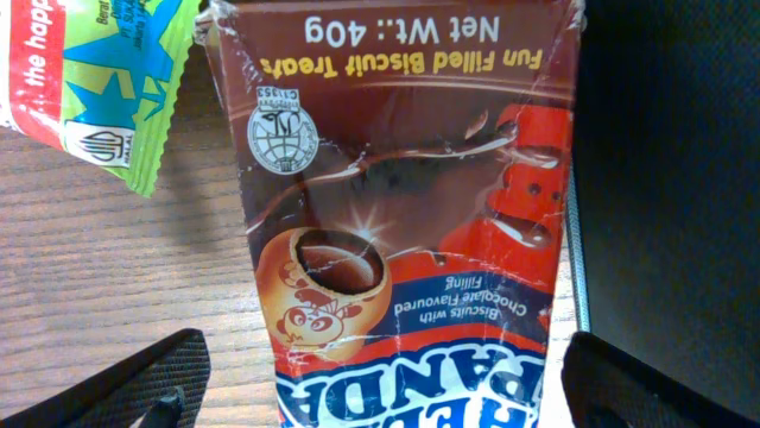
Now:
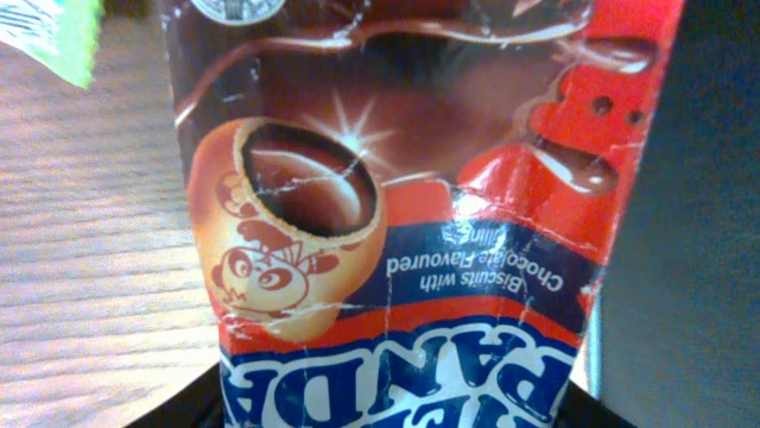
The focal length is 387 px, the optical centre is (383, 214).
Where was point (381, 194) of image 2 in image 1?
[386, 264]
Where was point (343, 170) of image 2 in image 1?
[360, 252]
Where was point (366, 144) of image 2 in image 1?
[374, 233]
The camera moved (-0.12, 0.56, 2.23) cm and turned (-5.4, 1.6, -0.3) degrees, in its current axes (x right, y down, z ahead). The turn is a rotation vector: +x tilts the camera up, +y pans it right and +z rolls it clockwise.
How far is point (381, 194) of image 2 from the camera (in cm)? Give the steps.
Match in image 1: (386, 264)
Lens distortion: small
With the camera's turn undone = (386, 264) rotated by (5.4, -1.6, 0.3) degrees = (375, 227)
Disparity in y = 227 - 194 = 33 px
Pixels from centre = 227 - 214 = 13 px
Depth = (focal length × move down - pixels from centre × move ahead) / disparity = (387 × 0.56 - 13 × 2.23) / 33 = (216.72 - 28.99) / 33 = 187.73 / 33 = 5.7 cm
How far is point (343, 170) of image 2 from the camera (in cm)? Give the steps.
Match in image 1: (360, 252)
Lens distortion: small
With the camera's turn undone = (360, 252) rotated by (5.4, -1.6, 0.3) degrees = (349, 215)
Disparity in y = 215 - 170 = 45 px
Pixels from centre = 215 - 214 = 1 px
Depth = (focal length × move down - pixels from centre × move ahead) / disparity = (387 × 0.56 - 1 × 2.23) / 45 = (216.72 - 2.23) / 45 = 214.49 / 45 = 4.8 cm
